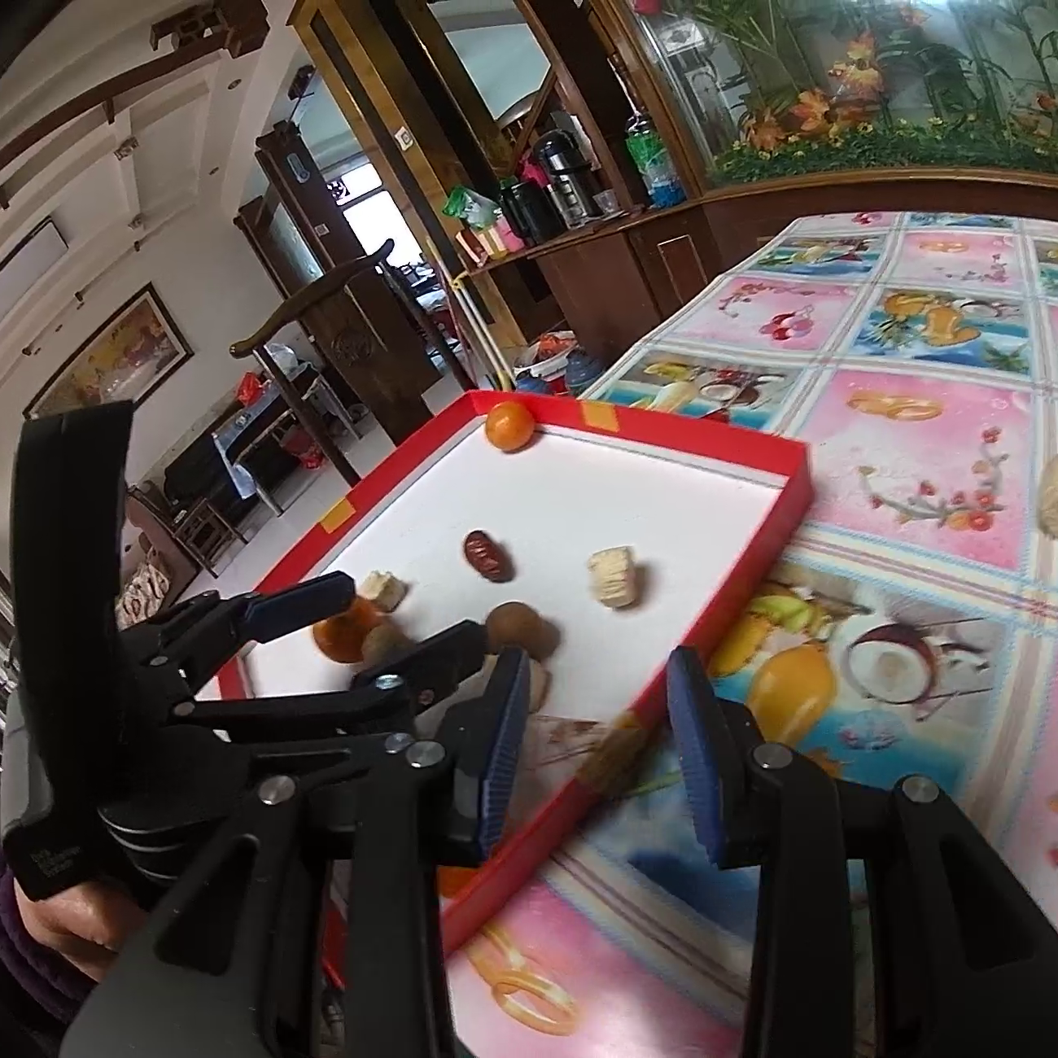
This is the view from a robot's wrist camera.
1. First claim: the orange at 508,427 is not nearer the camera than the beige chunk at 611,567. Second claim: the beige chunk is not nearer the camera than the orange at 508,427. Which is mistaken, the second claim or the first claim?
The second claim
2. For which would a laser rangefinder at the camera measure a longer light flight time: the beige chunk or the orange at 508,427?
The orange
